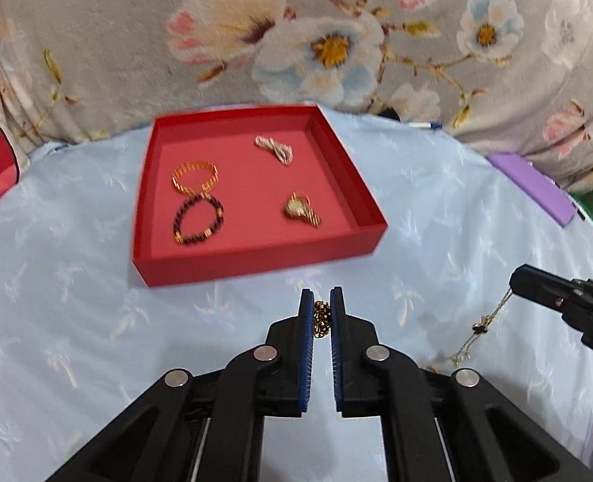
Prompt: What's the range from the camera to the grey floral blanket @ 132,31? Measure in meters. Answer in a sentence.
Response: The grey floral blanket @ 132,31 sits about 0.296m away.

Prompt: Tell me the distance between the camera and the purple block @ 533,188. Measure in meters. Answer in a sentence.
Response: The camera is 0.474m from the purple block @ 533,188.

Prompt: Is the camera closer to the gold watch @ 301,207 than to the point at 299,439? Return a boolean.
Response: False

Prompt: Is distance camera to the pale blue cloth @ 440,245 smaller than 0.5m? Return a boolean.
Response: True

